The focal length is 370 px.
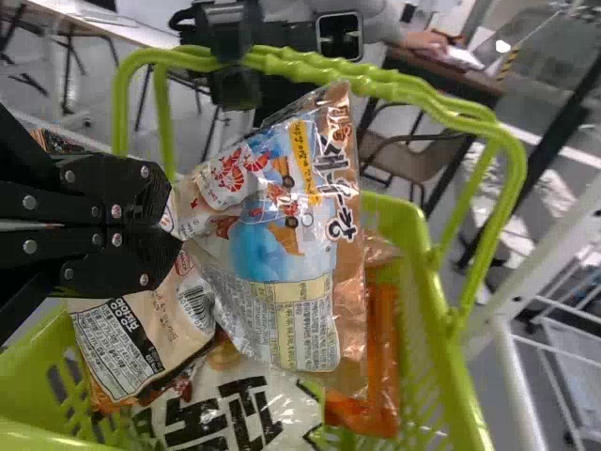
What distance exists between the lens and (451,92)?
39.61 inches

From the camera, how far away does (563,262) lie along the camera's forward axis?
8.97 inches

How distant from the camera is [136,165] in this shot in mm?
146

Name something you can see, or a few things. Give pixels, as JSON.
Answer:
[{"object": "orange bag", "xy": [381, 358]}, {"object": "green-and-white bag", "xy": [235, 412]}]

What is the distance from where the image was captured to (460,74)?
98.9 centimetres

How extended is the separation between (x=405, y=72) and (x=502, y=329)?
0.916 meters

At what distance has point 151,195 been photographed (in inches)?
6.17

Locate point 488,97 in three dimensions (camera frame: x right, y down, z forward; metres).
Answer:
(0.492, -0.338, 0.983)

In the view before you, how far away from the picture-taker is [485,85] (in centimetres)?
97.1

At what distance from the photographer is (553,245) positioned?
0.226m

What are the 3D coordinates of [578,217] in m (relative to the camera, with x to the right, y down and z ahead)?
(0.160, -0.003, 0.214)

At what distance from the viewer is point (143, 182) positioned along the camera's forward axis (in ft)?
0.492
